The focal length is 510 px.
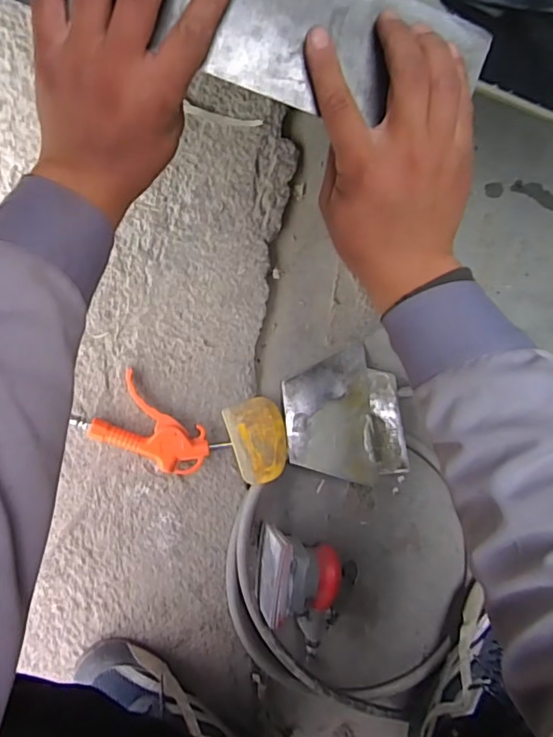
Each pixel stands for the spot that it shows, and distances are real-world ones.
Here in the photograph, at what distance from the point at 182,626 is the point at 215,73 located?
598mm

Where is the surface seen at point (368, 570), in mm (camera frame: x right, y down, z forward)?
(119, 262, 664)

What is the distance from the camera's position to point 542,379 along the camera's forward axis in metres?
0.296

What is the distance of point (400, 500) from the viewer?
0.667 m

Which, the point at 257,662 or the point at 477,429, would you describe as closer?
the point at 477,429

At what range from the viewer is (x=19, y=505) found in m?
0.281

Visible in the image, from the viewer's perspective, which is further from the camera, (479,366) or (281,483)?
(281,483)

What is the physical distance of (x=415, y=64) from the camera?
11.53 inches

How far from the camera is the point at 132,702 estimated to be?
1.866ft

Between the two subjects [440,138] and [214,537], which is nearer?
[440,138]

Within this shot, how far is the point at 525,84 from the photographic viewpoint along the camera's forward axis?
0.350 metres

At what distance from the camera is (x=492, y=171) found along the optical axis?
670 mm

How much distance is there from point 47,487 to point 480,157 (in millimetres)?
638

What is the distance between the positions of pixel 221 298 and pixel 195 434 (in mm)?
167

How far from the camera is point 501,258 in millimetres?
673

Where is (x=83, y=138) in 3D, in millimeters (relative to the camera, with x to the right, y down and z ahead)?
(-116, -138, 308)

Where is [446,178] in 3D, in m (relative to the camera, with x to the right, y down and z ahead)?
(0.106, -0.118, 0.319)

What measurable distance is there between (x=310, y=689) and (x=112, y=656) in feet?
0.794

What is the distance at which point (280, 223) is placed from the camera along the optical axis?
62.9 cm

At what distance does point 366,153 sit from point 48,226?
7.60 inches

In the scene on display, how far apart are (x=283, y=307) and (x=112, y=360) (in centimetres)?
21.8
